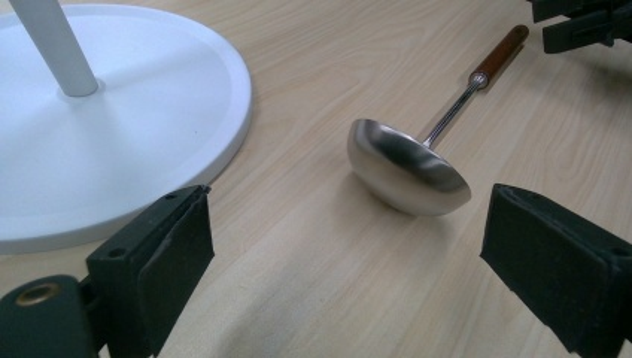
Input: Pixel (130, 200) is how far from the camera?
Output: Around 6.3 inches.
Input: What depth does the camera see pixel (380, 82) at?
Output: Close to 10.4 inches.
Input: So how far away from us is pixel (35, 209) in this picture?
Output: About 5.9 inches.
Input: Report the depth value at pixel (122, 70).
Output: Approximately 8.5 inches.
